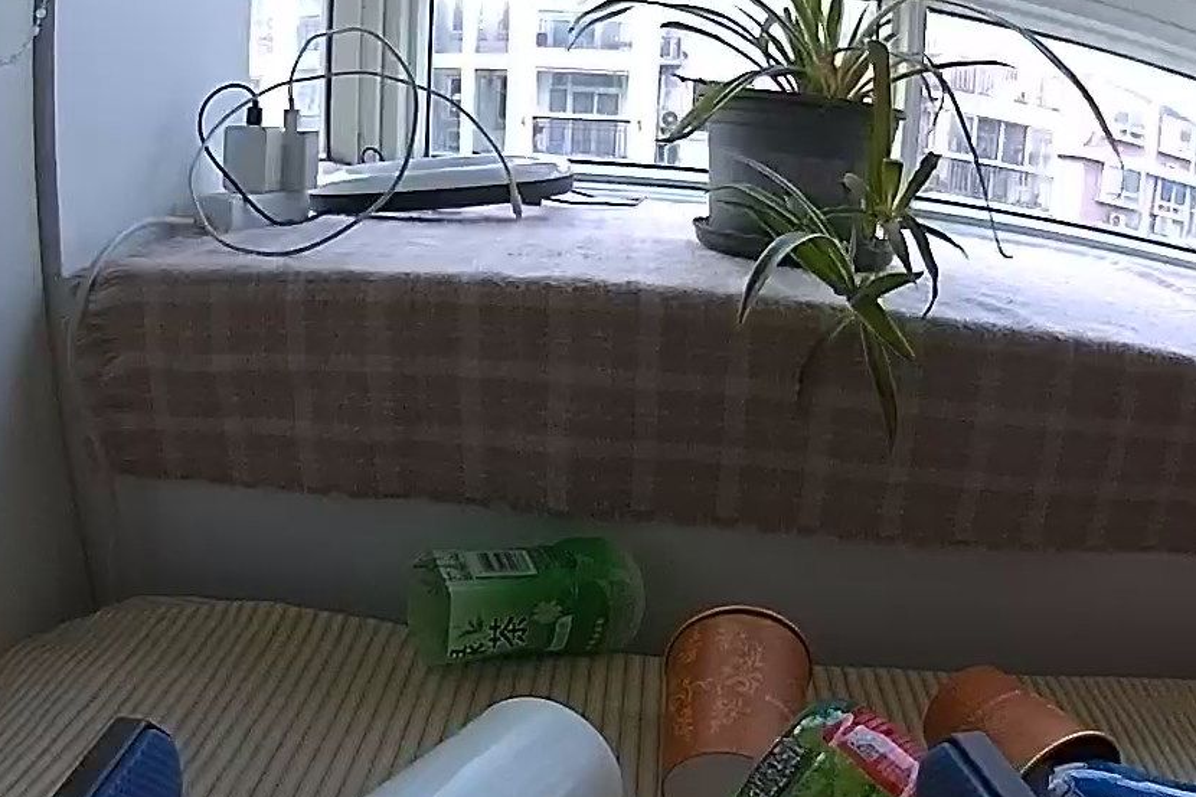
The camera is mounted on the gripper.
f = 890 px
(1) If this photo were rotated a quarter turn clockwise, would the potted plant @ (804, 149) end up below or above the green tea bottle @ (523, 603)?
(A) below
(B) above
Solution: (A) below
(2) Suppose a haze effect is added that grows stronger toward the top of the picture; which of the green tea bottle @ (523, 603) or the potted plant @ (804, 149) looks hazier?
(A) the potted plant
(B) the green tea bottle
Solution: (A) the potted plant
